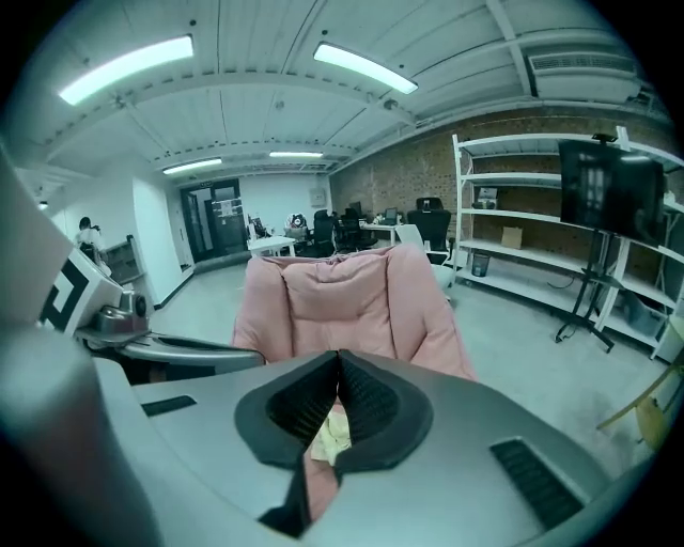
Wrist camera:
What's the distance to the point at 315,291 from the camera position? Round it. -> 0.5 m
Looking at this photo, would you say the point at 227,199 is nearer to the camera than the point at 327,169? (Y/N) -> Y
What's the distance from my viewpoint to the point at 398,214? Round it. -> 3.1 m
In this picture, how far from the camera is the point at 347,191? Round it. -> 4.6 m
